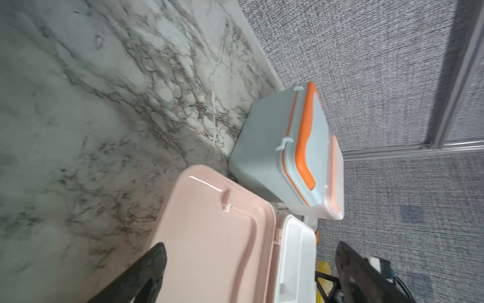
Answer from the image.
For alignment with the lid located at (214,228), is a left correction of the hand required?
Yes

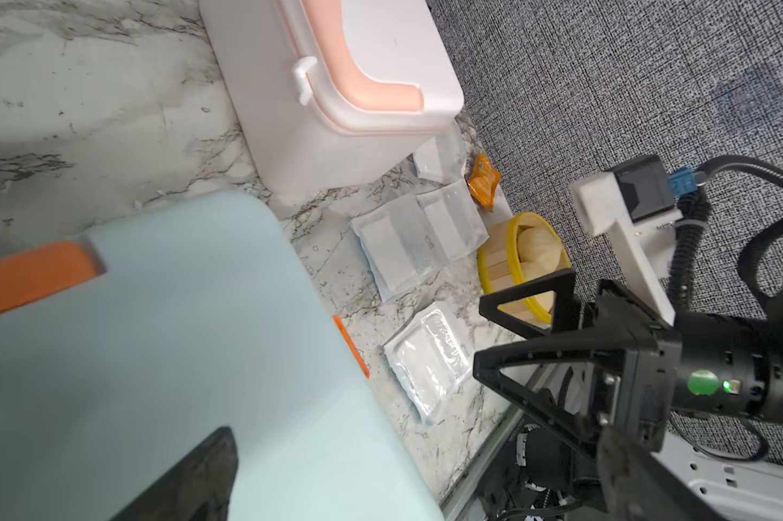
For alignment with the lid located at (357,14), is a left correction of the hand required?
Yes

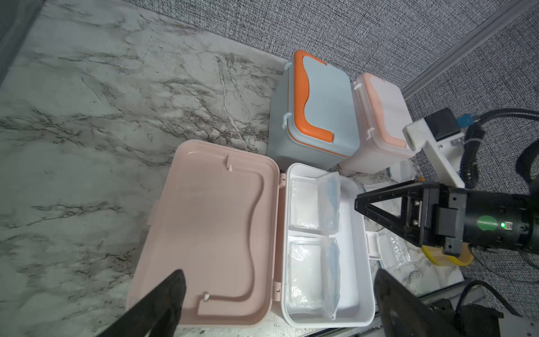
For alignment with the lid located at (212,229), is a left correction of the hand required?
Yes

